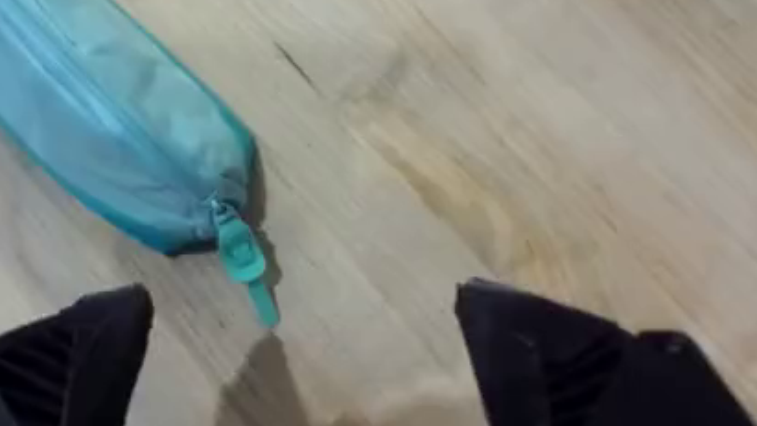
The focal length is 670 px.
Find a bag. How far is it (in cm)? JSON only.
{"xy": [85, 89], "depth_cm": 26.3}
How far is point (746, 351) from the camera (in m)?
0.299
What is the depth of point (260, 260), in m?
0.309
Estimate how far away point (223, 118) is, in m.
0.316
